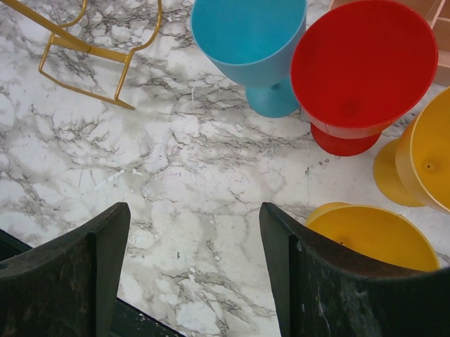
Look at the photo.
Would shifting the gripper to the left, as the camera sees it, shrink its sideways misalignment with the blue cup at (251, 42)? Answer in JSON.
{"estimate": "no"}
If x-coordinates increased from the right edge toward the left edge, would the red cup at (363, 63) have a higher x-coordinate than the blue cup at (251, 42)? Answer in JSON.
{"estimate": "no"}
